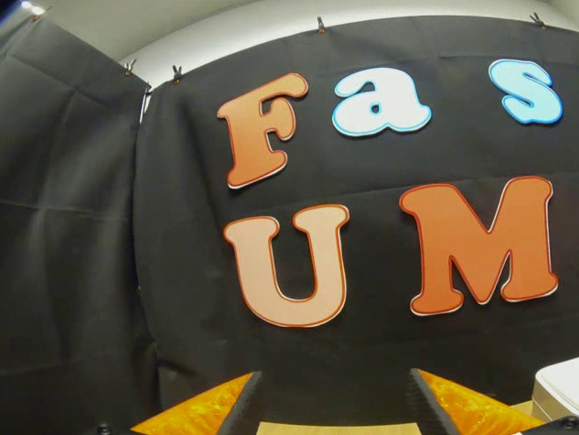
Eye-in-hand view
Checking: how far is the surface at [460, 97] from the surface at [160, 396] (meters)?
Between the surface at [460, 97] and the surface at [160, 396], the distance is 1.095 m.
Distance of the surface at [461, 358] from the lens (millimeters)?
From the viewpoint of this photo, the surface at [461, 358] is 477 mm away.
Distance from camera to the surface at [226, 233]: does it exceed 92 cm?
No
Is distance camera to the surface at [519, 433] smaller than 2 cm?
No
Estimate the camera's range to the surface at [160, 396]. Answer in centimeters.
The surface at [160, 396] sits 54.2 cm from the camera.
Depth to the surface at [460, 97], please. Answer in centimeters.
The range from the camera to the surface at [460, 97] is 55.7 cm.
